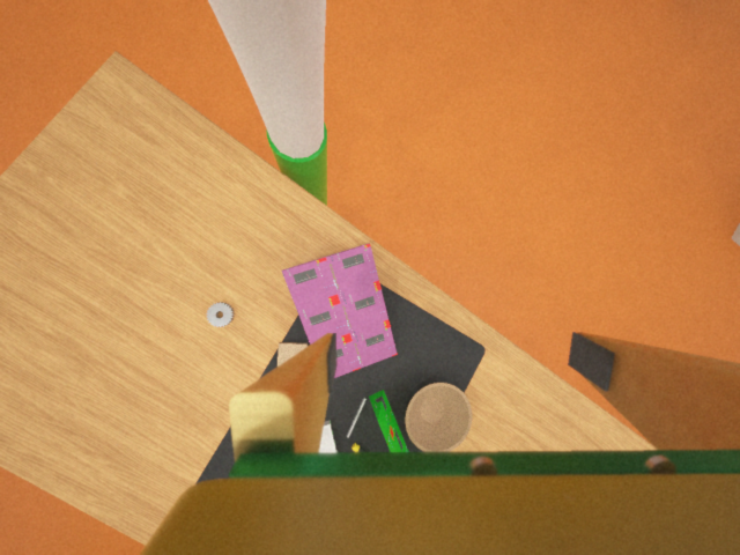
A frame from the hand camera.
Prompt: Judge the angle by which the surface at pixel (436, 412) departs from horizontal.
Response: Around 1 degree

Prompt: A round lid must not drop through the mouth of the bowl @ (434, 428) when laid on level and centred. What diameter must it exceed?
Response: Around 0.096 m

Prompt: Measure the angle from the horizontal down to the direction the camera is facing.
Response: Around 81 degrees

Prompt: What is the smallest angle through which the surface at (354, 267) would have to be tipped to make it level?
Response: Around 23 degrees

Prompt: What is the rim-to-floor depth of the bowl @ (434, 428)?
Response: Around 0.030 m

